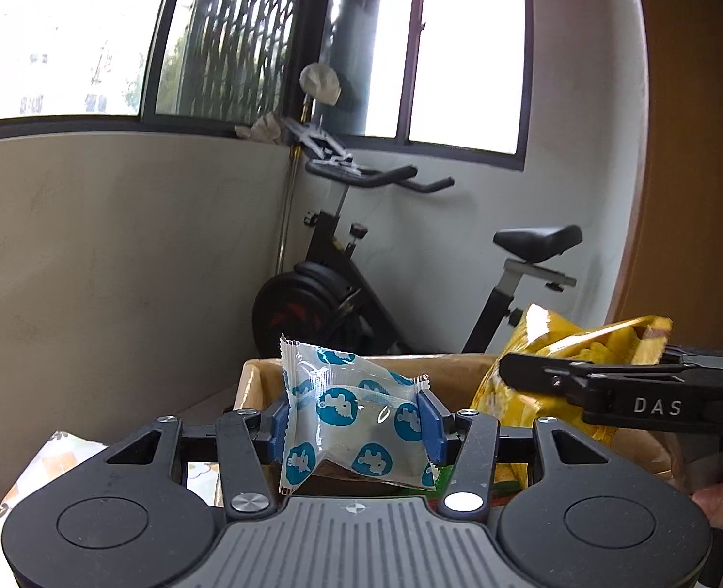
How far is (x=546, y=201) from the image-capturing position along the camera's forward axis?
102.2 centimetres

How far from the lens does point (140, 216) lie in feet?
2.946

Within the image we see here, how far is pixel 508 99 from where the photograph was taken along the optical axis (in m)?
1.133

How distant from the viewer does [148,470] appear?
0.061 m

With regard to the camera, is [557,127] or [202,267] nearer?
[557,127]

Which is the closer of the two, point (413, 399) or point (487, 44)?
point (413, 399)

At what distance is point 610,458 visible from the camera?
0.208 ft

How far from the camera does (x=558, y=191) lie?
0.995 meters

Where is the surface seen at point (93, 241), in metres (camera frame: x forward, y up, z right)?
(0.770, 0.151, -0.732)

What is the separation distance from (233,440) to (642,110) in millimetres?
735

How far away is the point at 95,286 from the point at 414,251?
1060mm

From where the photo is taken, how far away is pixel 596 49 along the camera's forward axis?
0.805 meters

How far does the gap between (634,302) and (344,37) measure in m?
1.665

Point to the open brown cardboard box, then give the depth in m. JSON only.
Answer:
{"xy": [252, 380], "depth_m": 0.256}

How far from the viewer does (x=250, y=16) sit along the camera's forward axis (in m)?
1.234

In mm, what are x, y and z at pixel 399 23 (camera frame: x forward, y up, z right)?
(1279, 1232, 168)

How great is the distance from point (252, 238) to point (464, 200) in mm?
797

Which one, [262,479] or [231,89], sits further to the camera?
[231,89]
